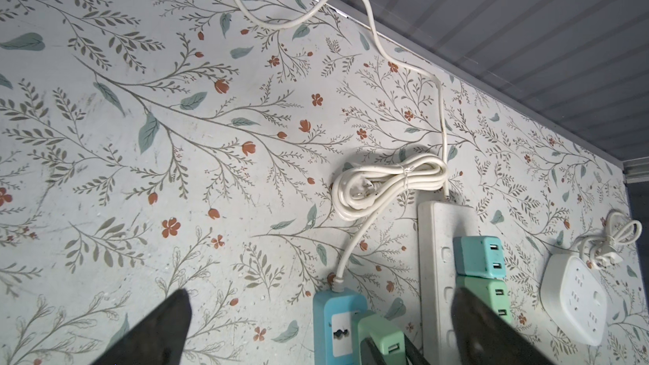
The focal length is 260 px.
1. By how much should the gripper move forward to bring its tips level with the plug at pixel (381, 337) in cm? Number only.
6.7
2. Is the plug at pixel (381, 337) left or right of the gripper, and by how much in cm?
5.1 to the right
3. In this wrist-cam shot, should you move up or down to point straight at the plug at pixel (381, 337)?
down
